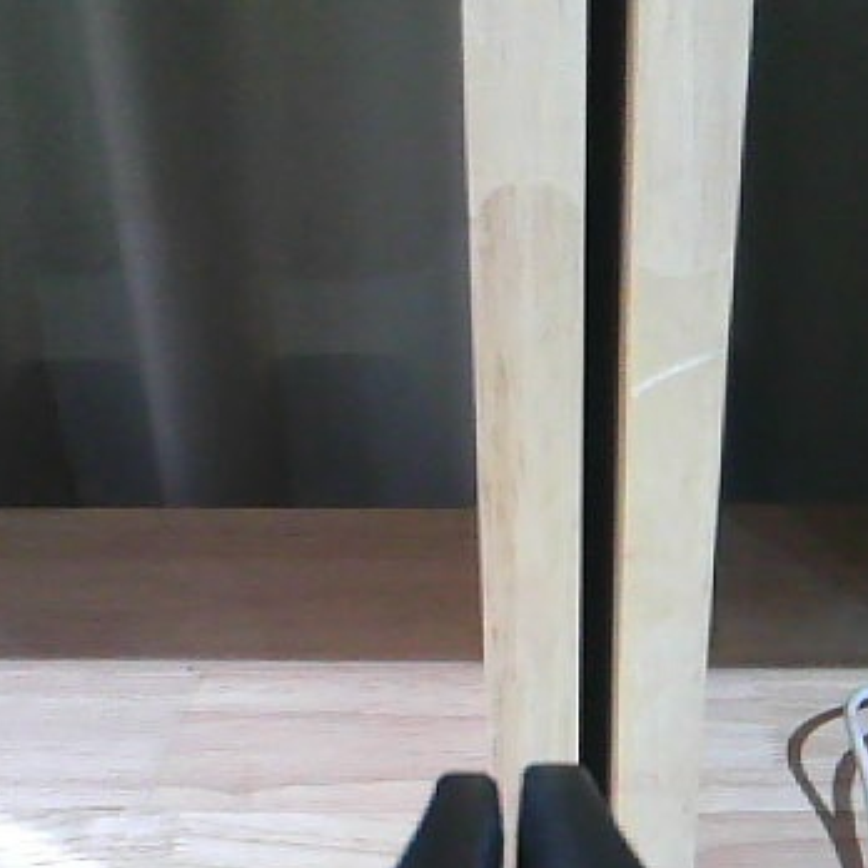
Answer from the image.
Query: In the approach direction, what's the distance between the fingertips and the pale wooden post at pixel [684, 48]?
(A) 6.7 inches (B) 21.6 inches (C) 3.8 inches (D) 12.0 inches
Result: C
Query: In the camera's picture, would you move the gripper up or down to point at the pale wooden post at pixel [684, 48]?
(A) down (B) up
Result: B
Query: Is the pale wooden post at pixel [684, 48] to the gripper's left or to its right?
(A) left (B) right
Result: B
